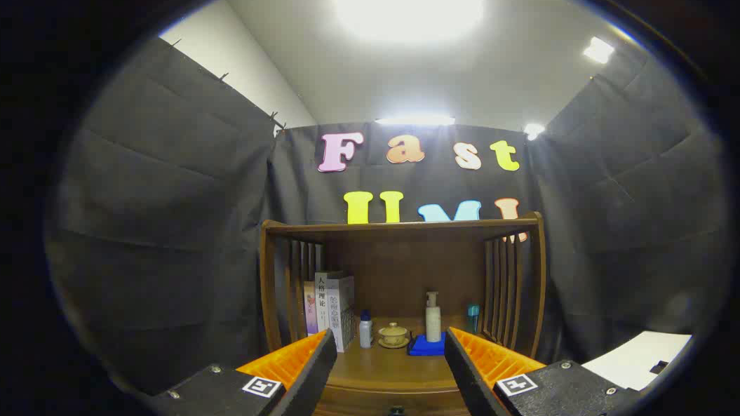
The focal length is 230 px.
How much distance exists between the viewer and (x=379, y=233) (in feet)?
1.64

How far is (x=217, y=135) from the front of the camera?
0.98m

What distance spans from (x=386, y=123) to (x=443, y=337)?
1632 millimetres

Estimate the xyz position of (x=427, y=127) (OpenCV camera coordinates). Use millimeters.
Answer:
(418, -714, 1614)

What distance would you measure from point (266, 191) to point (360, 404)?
53.92 inches

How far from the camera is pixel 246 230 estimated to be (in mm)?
1082

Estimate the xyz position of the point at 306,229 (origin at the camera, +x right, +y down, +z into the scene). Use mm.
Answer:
(-135, 50, 469)

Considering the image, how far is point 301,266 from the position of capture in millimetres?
594

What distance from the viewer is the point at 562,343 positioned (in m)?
0.74

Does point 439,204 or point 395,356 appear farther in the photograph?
point 439,204

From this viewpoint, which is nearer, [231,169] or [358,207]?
[231,169]

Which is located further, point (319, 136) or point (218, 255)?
point (319, 136)

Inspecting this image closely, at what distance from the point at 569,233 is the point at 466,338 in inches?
56.99

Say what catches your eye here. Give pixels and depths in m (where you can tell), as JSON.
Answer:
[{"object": "white sheet", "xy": [638, 358]}, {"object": "blue block", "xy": [426, 345], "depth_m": 0.527}, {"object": "teal cup", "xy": [472, 318], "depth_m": 0.573}, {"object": "blue cap", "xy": [365, 316], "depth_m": 0.589}, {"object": "single dark round knob", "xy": [395, 414]}, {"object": "pale pump bottle", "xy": [432, 316], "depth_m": 0.594}]

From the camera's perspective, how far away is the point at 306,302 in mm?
573

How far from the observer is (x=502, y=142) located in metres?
1.52

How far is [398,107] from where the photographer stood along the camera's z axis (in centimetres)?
261.8

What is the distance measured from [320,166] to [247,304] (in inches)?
43.07
